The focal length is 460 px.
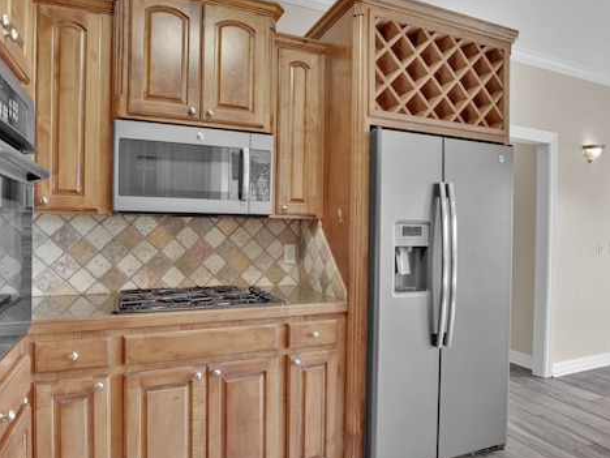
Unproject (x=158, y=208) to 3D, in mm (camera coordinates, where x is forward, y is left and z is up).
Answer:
(2199, 695, 99)

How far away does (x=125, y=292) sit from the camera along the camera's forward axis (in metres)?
2.40

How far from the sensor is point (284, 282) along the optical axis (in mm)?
2886

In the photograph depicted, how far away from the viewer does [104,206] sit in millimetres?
2167

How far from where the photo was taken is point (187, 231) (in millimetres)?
2659

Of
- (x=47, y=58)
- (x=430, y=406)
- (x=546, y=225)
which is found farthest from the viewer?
(x=546, y=225)

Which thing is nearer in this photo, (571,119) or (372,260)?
(372,260)

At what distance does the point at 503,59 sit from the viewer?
273 centimetres

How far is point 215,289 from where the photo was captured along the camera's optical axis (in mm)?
2590

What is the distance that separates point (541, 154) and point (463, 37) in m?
1.92

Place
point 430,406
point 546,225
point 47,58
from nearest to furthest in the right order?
point 47,58 → point 430,406 → point 546,225

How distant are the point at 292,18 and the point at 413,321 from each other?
2034 mm

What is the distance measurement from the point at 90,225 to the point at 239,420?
128cm

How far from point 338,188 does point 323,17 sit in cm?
100

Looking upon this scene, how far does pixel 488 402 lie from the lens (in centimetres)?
260

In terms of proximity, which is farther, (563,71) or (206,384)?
(563,71)

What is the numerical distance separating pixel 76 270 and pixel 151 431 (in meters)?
0.95

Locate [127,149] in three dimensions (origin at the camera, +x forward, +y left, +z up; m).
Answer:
(2.15, 0.82, 0.37)

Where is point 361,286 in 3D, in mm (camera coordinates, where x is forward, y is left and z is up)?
(2339, -295, -296)

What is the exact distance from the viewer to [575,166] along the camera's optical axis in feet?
13.5

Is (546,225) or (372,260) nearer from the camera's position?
(372,260)

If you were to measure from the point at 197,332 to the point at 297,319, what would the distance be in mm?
485

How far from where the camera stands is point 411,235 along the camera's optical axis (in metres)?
2.38
